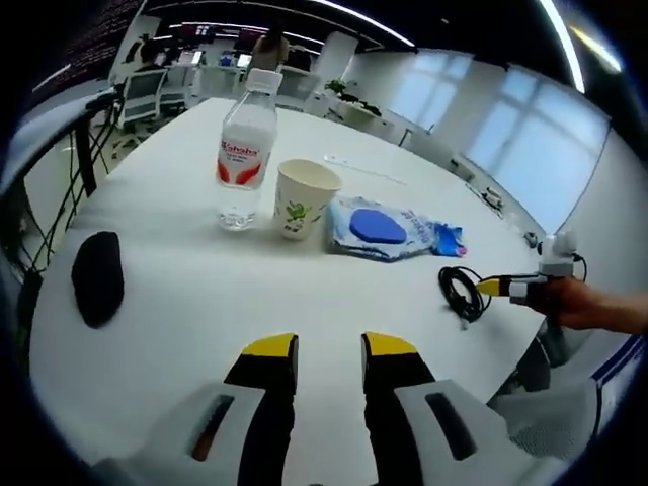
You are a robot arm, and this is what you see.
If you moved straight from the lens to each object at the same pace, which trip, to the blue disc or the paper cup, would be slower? the blue disc
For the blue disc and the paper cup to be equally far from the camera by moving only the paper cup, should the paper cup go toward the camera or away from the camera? away from the camera
